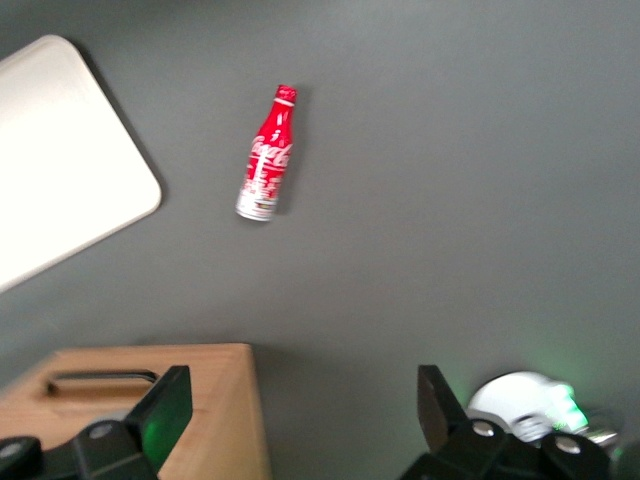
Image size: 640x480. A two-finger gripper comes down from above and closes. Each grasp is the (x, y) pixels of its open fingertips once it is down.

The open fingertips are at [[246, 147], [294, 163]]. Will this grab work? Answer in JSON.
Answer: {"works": true}

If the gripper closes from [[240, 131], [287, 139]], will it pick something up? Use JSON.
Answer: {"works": false, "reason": "finger_hits_object"}

